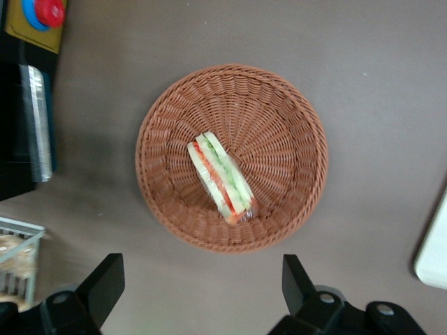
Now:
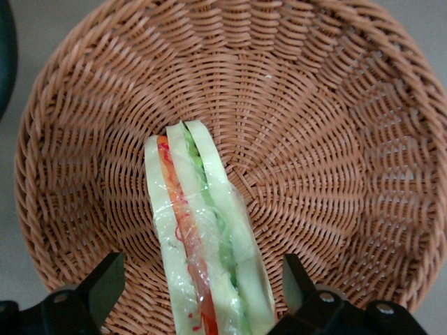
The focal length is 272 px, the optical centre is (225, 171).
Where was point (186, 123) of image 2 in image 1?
[204, 134]
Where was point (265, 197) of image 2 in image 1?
[246, 160]
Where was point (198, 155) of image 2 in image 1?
[212, 147]
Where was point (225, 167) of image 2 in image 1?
[225, 149]
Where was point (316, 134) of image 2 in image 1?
[264, 126]
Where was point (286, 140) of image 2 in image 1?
[250, 131]
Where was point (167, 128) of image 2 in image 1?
[196, 138]
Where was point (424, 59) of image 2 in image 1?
[294, 89]
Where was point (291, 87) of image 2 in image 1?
[248, 107]
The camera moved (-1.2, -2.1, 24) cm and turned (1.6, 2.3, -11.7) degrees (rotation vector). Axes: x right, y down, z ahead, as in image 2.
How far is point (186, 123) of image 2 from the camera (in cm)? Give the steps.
In image 1: (204, 134)
Lens distortion: small
With the camera's turn undone = (204, 134) rotated by (-1.6, -2.3, 11.7) degrees = (200, 137)
Disparity in x = 200 - 186 = 14 px
Pixels from centre = 200 - 225 = -25 px
Depth = (focal length * move right - pixels from centre * move ahead) / disparity = (272 * (-1.2) - (-25) * 24) / 14 = (-326.4 - (-600)) / 14 = 273.6 / 14 = 19.5 cm
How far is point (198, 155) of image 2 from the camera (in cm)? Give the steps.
In image 1: (212, 147)
Lens distortion: small
With the camera's turn undone = (212, 147) rotated by (-1.6, -2.3, 11.7) degrees = (206, 151)
Disparity in x = 206 - 198 = 8 px, too small to triangulate
Estimated depth: about 17.0 cm
